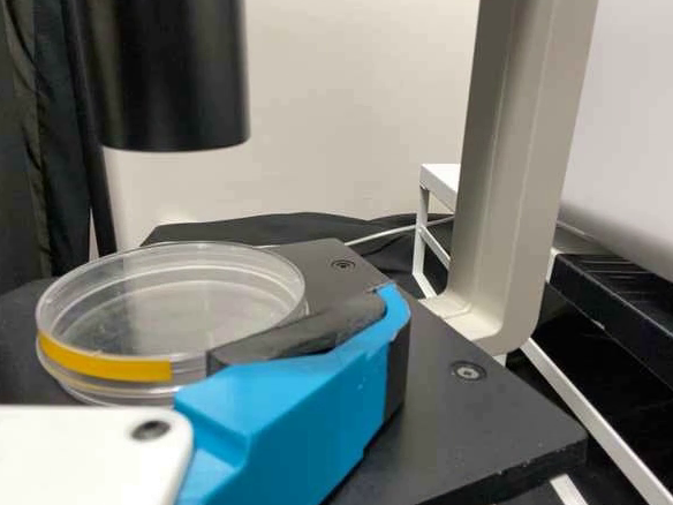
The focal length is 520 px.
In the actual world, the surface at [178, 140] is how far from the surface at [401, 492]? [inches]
4.2 in.
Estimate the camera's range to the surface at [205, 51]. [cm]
13.1 cm.
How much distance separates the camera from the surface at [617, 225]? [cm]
31.0 cm.
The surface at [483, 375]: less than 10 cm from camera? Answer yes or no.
No.
